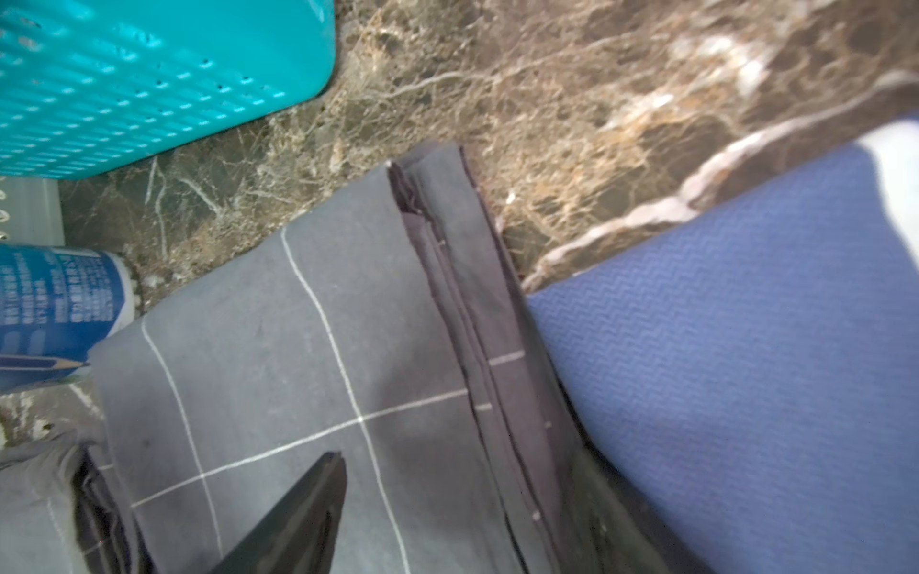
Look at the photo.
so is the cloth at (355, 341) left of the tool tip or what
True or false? true
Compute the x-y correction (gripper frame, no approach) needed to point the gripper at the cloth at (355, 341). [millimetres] In the tool frame, pointing the fingers straight at the cloth at (355, 341) calls for a shift of 34 millimetres to the left and 25 millimetres up.
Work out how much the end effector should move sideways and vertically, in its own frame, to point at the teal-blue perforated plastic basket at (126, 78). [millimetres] You'd move 104 millimetres to the left and 98 millimetres up.
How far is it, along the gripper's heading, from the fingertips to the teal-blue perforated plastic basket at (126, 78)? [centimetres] 5.3 centimetres along the approach axis.
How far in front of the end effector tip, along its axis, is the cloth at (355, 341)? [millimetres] The cloth at (355, 341): 25 millimetres.
